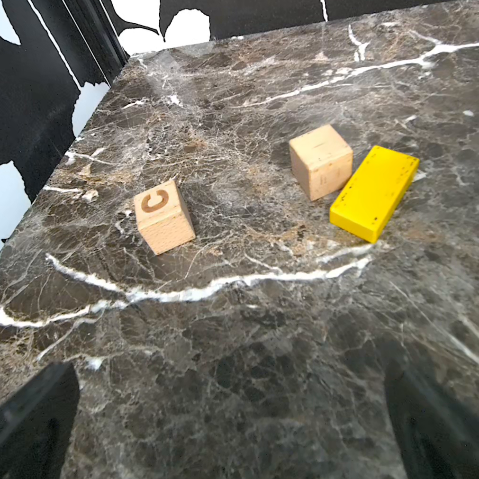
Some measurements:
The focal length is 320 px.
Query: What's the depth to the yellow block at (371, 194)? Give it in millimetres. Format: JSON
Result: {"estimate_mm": 186}
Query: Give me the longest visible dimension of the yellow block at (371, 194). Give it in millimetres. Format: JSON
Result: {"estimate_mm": 58}
